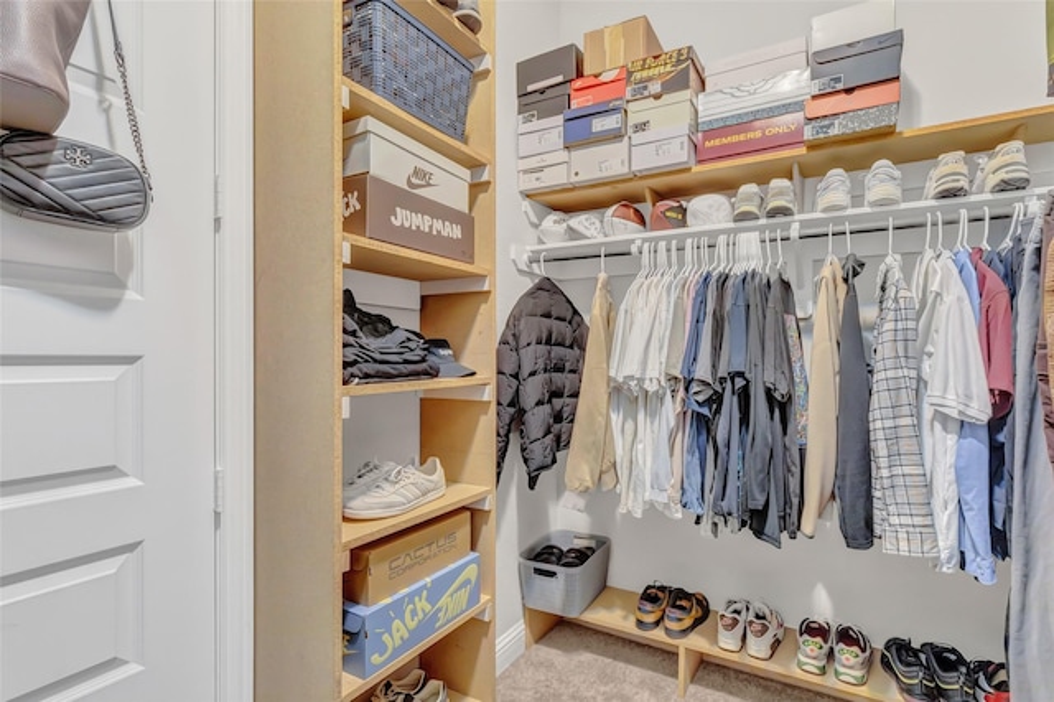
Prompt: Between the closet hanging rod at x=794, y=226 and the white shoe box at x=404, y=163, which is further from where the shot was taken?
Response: The closet hanging rod, it's more distant.

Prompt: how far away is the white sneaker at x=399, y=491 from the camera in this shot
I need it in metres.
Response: 1.422 metres or so.

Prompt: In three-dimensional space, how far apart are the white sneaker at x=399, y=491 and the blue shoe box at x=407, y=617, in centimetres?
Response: Roughly 28.5 centimetres.

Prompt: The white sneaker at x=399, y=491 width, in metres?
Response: About 0.099 metres across.

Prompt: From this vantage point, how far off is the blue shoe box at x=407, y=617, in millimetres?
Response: Approximately 1413 millimetres.

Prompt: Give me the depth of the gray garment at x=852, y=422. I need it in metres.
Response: About 1.616 metres from the camera.

